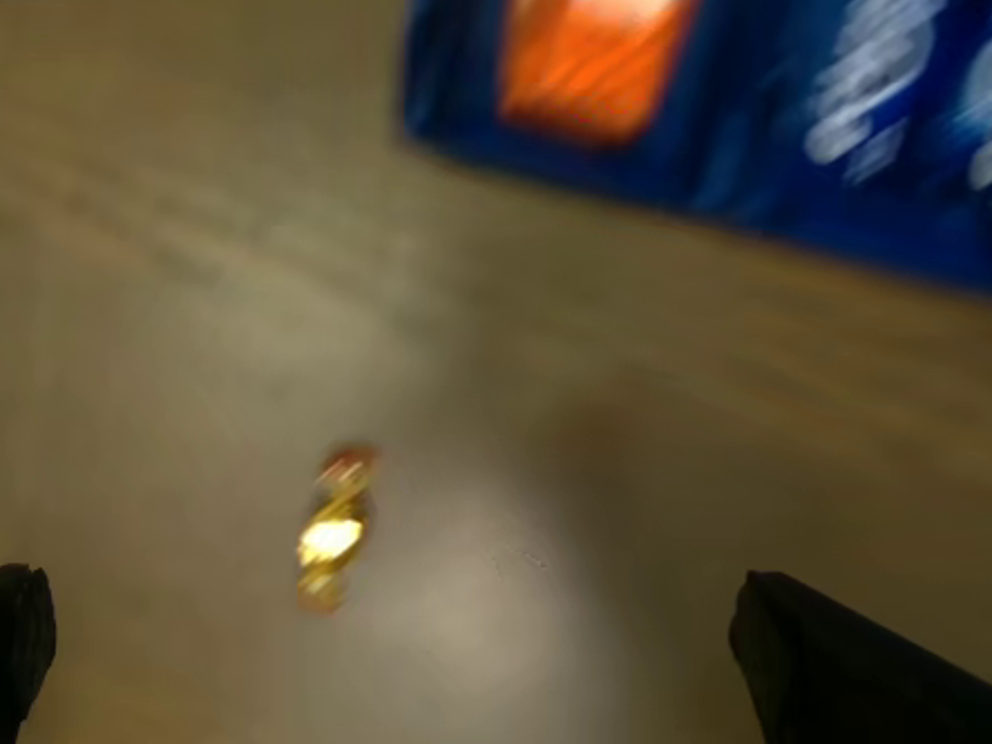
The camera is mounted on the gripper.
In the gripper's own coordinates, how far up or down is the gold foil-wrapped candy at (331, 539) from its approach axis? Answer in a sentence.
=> The up/down offset of the gold foil-wrapped candy at (331, 539) from the tool axis, in the gripper frame, is 0.11 meters down.
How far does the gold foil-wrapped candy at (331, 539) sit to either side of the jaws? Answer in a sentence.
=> Taken left-right from the claw, the gold foil-wrapped candy at (331, 539) is located 0.03 meters to the left.
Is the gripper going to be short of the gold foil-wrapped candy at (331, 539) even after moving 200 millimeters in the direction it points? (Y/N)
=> N
